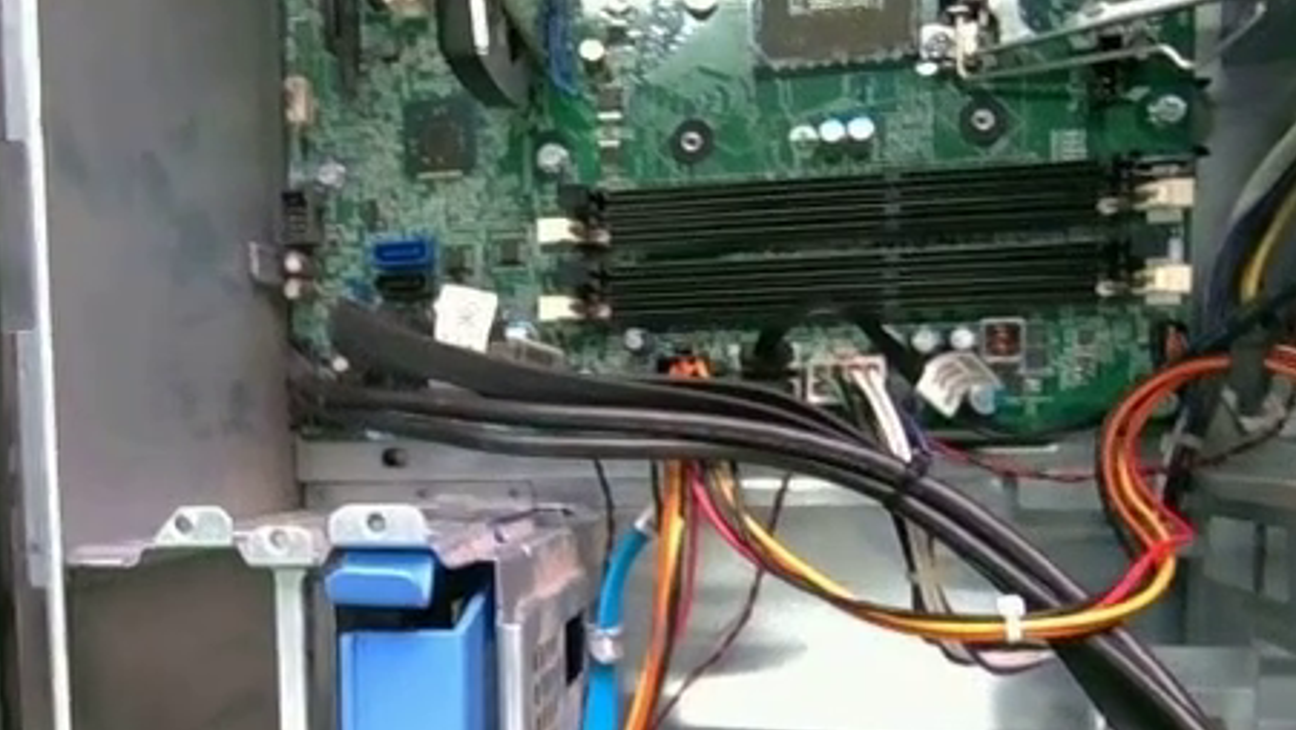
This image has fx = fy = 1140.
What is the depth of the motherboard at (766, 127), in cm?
30.7
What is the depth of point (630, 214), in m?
0.311
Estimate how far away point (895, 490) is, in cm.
24.9
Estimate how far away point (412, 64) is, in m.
0.328
